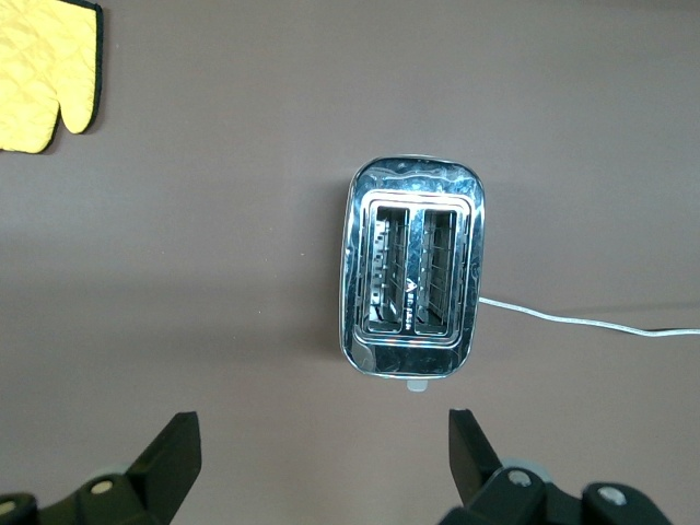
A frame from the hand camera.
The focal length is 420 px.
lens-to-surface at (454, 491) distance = 69.0cm
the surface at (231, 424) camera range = 67.2cm
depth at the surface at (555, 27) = 62.5cm
